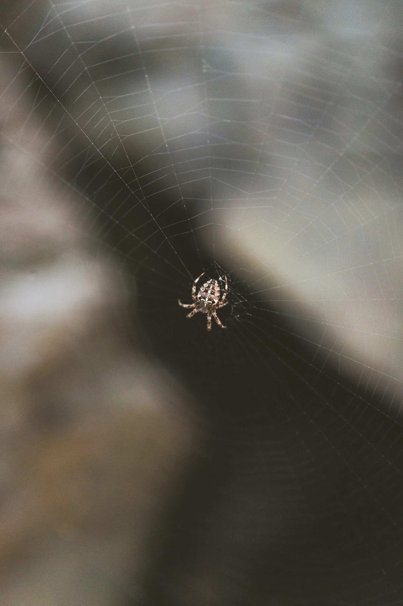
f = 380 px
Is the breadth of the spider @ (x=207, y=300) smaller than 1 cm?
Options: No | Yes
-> No
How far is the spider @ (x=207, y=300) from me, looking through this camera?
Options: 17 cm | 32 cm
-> 17 cm
